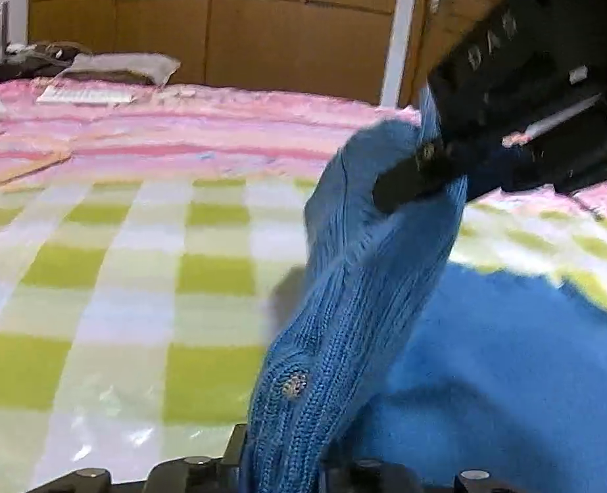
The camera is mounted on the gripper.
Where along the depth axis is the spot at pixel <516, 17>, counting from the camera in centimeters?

10.2

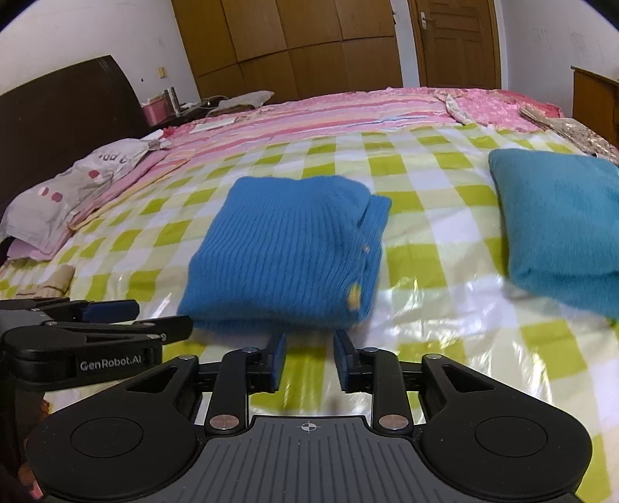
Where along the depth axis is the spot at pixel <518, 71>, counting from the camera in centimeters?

173.2

